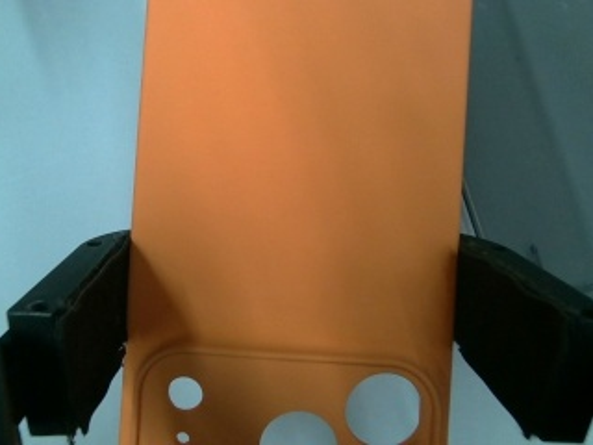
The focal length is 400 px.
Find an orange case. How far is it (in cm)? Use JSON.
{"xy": [295, 234], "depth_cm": 7.9}
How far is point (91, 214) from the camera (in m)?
0.161
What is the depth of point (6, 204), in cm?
16.2
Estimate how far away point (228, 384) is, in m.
0.079
